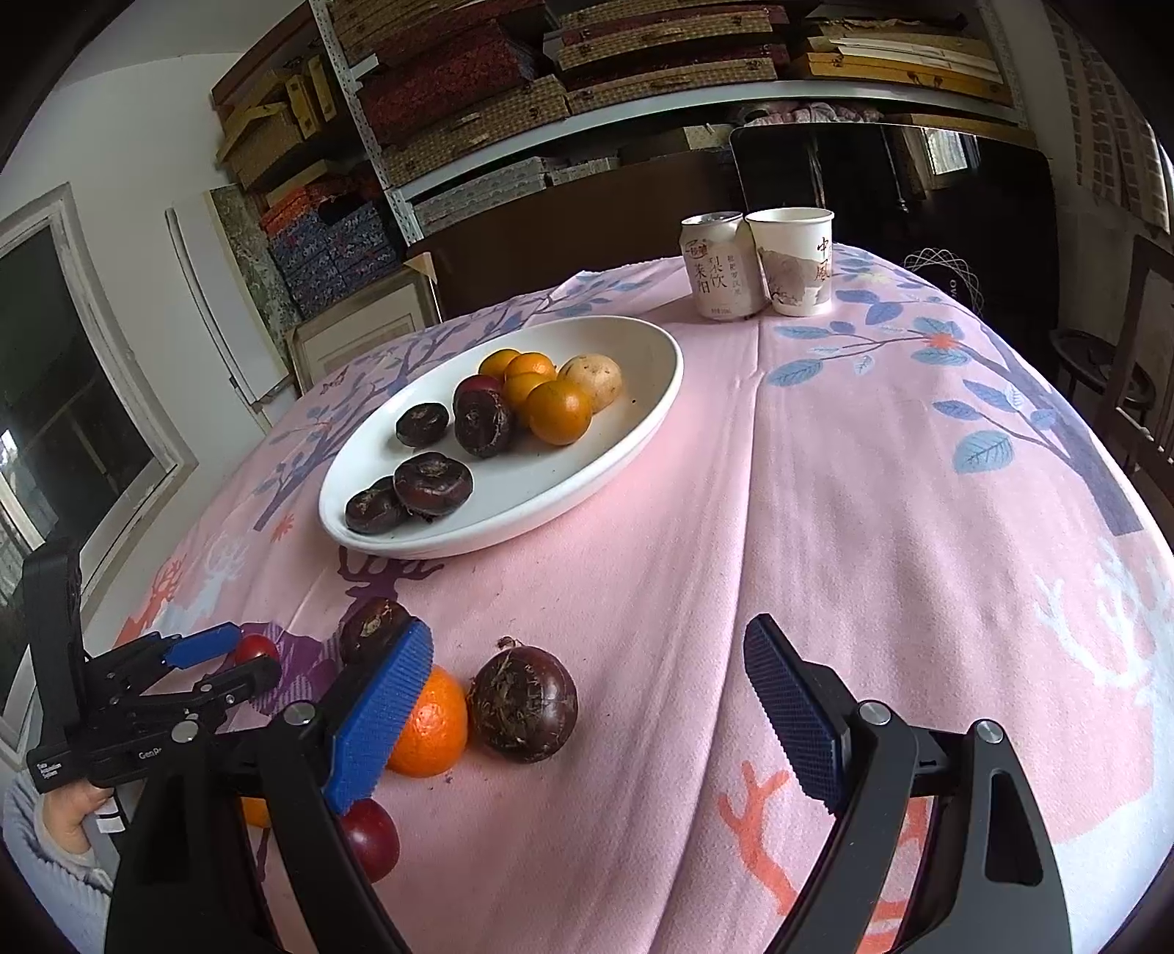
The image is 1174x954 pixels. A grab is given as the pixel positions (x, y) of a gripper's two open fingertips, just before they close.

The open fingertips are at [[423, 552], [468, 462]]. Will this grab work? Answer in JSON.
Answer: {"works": true}

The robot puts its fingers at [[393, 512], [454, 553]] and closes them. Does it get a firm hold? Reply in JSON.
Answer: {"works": false, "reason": "blocked"}

